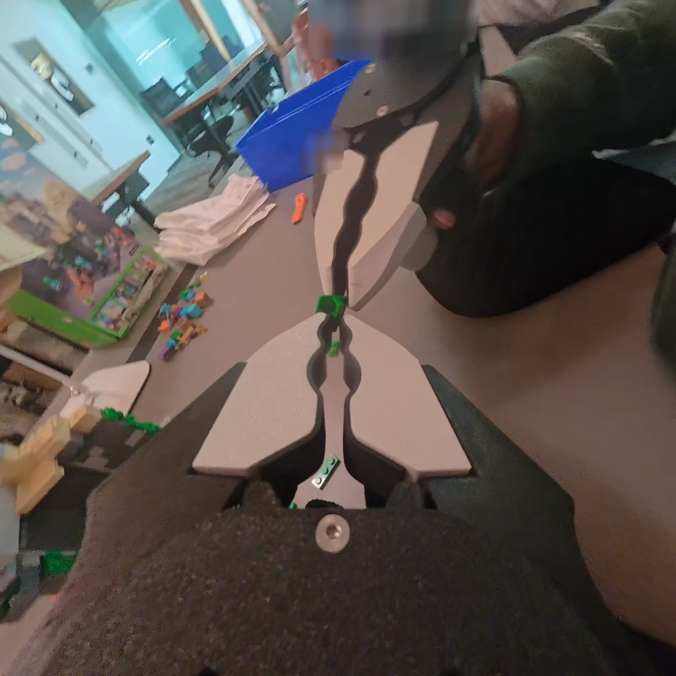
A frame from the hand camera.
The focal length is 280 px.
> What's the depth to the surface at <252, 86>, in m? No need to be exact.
3.27
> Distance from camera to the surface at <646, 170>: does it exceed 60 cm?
no
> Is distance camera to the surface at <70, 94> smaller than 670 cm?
yes
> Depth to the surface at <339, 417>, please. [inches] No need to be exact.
9
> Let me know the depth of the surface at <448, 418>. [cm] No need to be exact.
8
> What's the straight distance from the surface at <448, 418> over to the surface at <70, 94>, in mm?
6360
